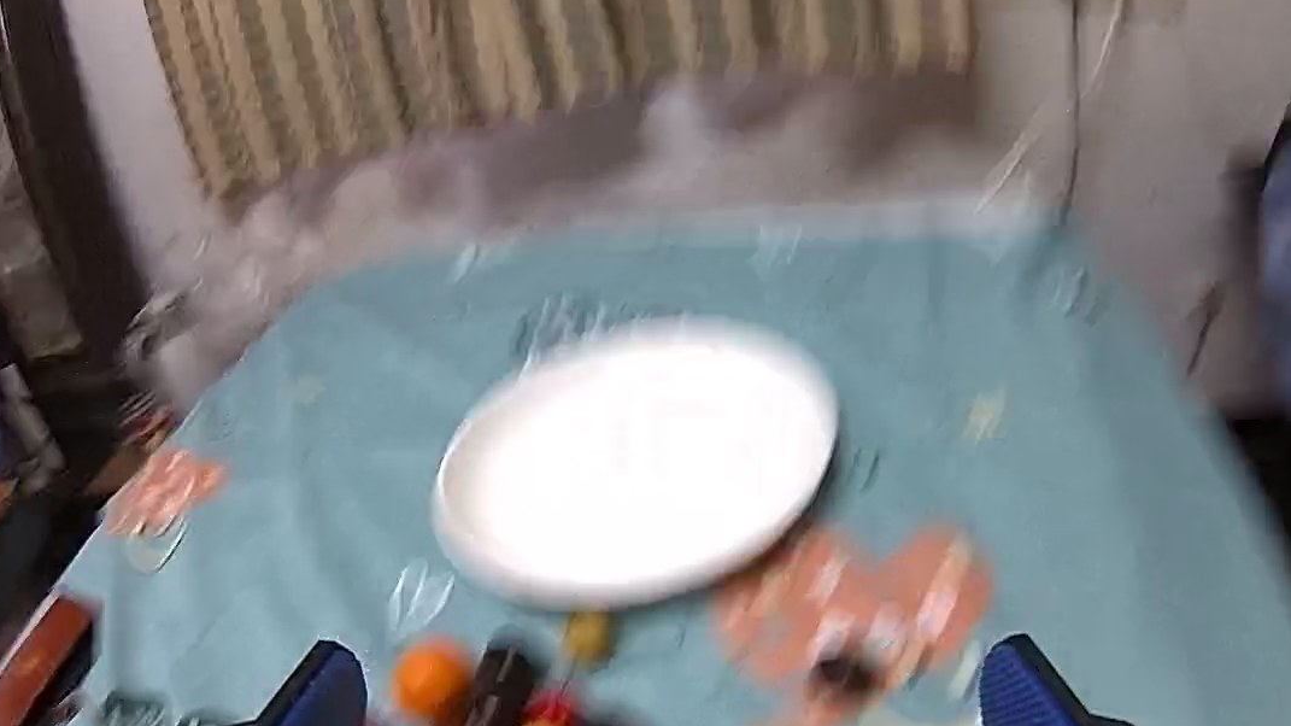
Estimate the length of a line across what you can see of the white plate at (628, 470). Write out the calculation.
Physical span ≈ 25.6 cm
Opposite edges: (439, 535), (834, 397)
Span in pixels = √((834 − 439)² + (535 − 397)²) = 418 px
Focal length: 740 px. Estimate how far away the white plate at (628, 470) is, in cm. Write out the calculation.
Distance from the camera = focal length × physical span / span in pixels = 740 × 25.6 / 418 = 45.3 cm
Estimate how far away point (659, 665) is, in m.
0.362
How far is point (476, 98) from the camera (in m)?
1.041
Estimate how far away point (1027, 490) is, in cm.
39.1
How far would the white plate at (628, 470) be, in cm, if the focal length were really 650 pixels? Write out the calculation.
Distance from the camera = focal length × physical span / span in pixels = 650 × 25.6 / 418 = 39.8 cm
